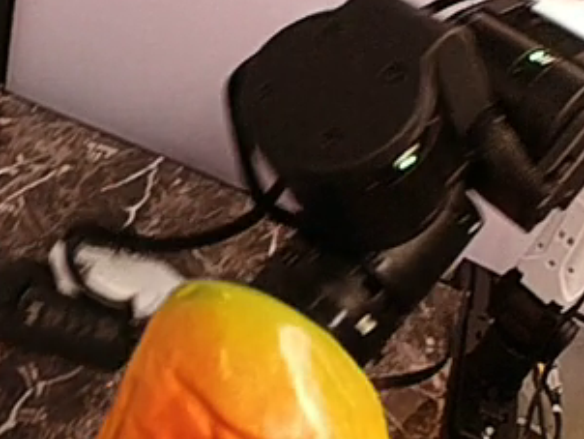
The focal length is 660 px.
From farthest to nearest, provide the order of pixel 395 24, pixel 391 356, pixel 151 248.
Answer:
1. pixel 391 356
2. pixel 151 248
3. pixel 395 24

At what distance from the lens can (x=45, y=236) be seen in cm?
63.5

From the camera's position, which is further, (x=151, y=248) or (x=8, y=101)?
(x=8, y=101)

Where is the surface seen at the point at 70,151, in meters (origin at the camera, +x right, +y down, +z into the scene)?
(-0.268, -0.085, 0.777)

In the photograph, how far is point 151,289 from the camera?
21.7 centimetres

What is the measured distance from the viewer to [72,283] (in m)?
0.203

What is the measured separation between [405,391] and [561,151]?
0.427 meters

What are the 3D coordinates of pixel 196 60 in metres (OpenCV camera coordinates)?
(-0.121, -0.207, 0.842)

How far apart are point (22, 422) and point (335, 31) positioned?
1.299 ft

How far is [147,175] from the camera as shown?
30.93 inches

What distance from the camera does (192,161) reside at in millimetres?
911

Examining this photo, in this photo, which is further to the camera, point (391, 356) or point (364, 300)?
point (391, 356)

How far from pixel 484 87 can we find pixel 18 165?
632mm

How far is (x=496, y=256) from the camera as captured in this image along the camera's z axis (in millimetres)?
865

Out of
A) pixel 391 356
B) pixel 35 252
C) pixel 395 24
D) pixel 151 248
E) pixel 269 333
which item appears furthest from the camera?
pixel 391 356

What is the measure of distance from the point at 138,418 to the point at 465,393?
608 mm

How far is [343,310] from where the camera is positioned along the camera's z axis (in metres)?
0.237

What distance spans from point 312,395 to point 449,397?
23.58 inches

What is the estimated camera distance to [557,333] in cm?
57.3

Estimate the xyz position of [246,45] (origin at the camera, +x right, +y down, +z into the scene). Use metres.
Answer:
(-0.054, -0.218, 0.815)

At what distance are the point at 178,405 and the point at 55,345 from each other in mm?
143

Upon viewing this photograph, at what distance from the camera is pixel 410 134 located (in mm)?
177

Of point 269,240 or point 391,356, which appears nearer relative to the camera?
point 391,356
